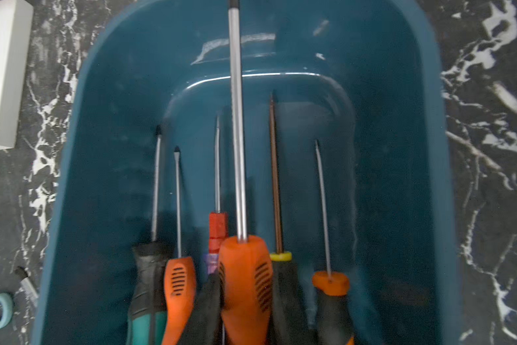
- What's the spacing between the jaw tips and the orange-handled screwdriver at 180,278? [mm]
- 56 millimeters
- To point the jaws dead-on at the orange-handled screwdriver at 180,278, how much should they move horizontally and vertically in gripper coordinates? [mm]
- left: 40 millimeters, then down: 30 millimeters
